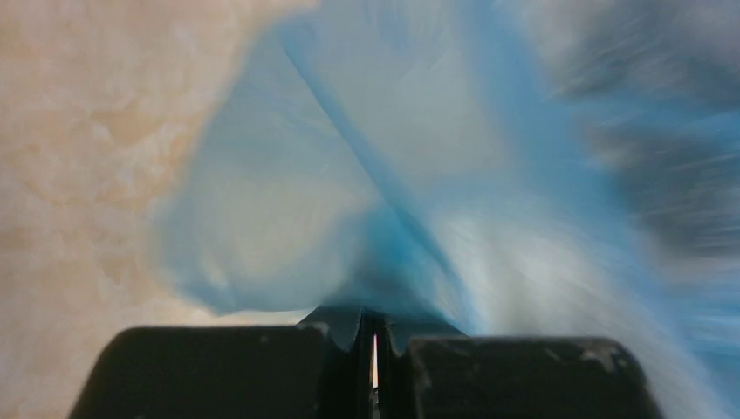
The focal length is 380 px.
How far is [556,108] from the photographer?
249 mm

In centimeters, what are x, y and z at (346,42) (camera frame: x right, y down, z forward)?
(-1.9, -10.6, 23.9)

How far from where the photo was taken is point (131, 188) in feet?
0.846

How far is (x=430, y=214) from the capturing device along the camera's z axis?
230mm

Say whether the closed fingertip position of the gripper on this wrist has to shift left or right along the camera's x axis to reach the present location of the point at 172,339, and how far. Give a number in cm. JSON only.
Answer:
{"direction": "left", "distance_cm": 1.8}

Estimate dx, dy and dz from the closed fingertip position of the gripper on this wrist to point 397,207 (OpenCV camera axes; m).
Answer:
(0.013, -0.021, 0.082)

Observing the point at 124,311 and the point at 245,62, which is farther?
the point at 245,62

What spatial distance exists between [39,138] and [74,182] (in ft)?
0.106

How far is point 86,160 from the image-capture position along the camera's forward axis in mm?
246

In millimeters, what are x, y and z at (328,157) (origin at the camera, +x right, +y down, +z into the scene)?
(-29, -32, 233)

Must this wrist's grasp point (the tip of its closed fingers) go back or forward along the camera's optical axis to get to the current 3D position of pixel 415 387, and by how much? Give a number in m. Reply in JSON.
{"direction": "back", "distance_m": 0.108}

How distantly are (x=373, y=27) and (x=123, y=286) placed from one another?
0.240 meters

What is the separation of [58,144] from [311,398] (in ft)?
0.963

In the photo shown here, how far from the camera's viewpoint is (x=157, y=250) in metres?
0.264

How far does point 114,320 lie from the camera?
0.250 metres

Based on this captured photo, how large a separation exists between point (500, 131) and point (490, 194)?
4.3cm

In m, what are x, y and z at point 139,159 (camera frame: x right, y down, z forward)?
(-0.166, -0.035, 0.261)

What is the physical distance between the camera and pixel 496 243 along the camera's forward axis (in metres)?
0.229

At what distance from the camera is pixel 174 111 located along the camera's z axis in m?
0.274

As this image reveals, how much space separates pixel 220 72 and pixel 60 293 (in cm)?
18.7

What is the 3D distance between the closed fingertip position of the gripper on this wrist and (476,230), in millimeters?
101

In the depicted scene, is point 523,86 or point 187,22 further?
point 187,22

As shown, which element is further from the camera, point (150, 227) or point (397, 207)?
point (150, 227)

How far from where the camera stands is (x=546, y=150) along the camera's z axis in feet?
0.800

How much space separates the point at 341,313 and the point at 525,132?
206 millimetres
